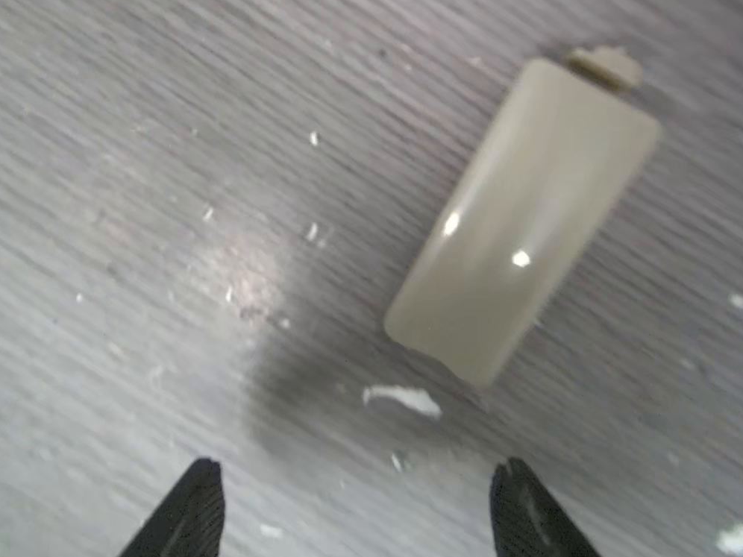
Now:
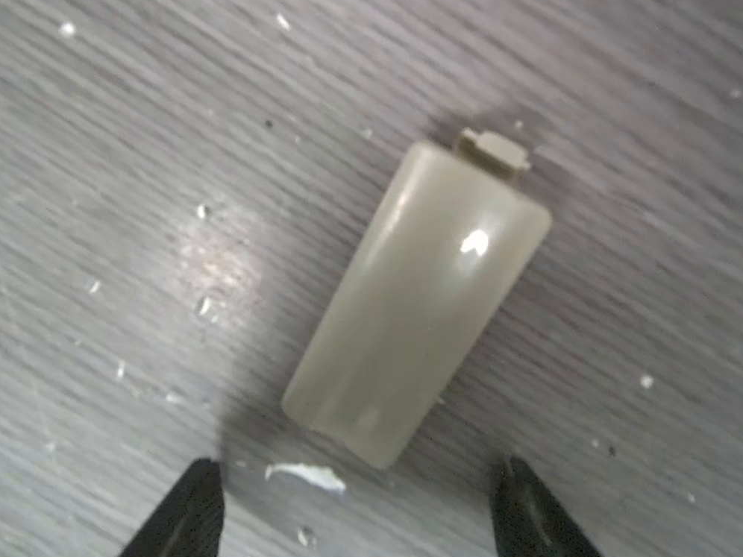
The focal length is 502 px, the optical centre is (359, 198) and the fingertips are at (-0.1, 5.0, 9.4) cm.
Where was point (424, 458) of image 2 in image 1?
[518, 380]
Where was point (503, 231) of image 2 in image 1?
[612, 145]
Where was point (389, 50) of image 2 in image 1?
out of view
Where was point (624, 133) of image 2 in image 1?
[723, 57]
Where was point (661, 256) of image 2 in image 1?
out of view
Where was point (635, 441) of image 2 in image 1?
[725, 361]
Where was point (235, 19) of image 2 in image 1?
out of view
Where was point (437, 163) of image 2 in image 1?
[552, 76]
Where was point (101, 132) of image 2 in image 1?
[223, 63]
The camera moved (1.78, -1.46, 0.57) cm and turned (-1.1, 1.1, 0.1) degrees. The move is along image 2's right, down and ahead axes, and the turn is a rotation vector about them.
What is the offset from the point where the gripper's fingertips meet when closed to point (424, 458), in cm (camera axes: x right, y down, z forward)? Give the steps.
Same point in image 1: (518, 380)
Lens distortion: small
With the camera's turn undone = (518, 380) rotated by (1.1, -1.1, -0.1) degrees = (507, 368)
Disparity in y = 368 − 458 = -90 px
Pixels from centre = 368 − 198 = 170 px
Depth = (focal length × move down − pixels from centre × move ahead) ÷ disparity = (502 × (-1.46) − 170 × 0.57) ÷ (-90) = (-732.92 − 96.9) ÷ (-90) = -829.82 ÷ (-90) = 9.2 cm
Right of the camera ≈ 1.2 cm
Down from the camera ≈ 4.5 cm
Offset = (right, down, depth) − fingertips = (1.2, 4.5, 9.2) − (-0.1, 5.0, 9.4) = (1.3, -0.5, -0.2) cm
Between the fingers? yes
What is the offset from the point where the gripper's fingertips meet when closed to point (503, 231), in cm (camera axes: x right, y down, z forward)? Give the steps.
Same point in image 1: (612, 145)
Lens distortion: small
With the camera's turn undone = (612, 145) rotated by (1.1, -1.1, -0.1) degrees = (600, 135)
Disparity in x = 600 − 503 = 97 px
Pixels from centre = 600 − 359 = 241 px
Depth = (focal length × move right − pixels from centre × move ahead) ÷ disparity = (502 × 1.78 − 241 × 0.57) ÷ 97 = (893.56 − 137.37) ÷ 97 = 756.19 ÷ 97 = 7.8 cm
Right of the camera = (x − centre x) × depth ÷ focal length = (503 − 359) × 7.8 ÷ 502 = 2.2 cm
Down from the camera = (y − centre y) × depth ÷ focal length = (231 − 198) × 7.8 ÷ 502 = 0.5 cm
Offset = (right, down, depth) − fingertips = (2.2, 0.5, 7.8) − (-0.1, 5.0, 9.4) = (2.3, -4.5, -1.6) cm
Between the fingers? no
